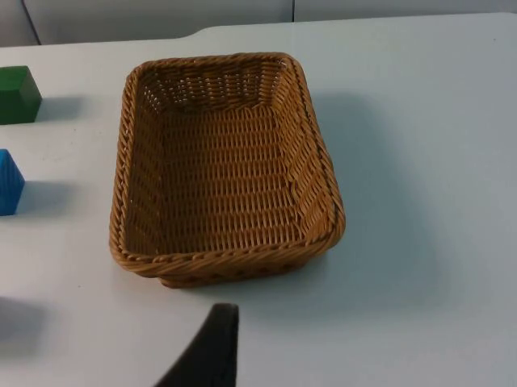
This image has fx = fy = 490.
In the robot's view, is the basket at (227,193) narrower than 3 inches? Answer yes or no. No
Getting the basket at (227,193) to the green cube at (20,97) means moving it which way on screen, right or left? Left
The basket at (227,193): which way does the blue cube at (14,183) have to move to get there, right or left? Right
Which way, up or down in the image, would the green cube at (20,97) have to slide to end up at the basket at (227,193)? Down
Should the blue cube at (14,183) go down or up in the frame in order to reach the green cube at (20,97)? Up
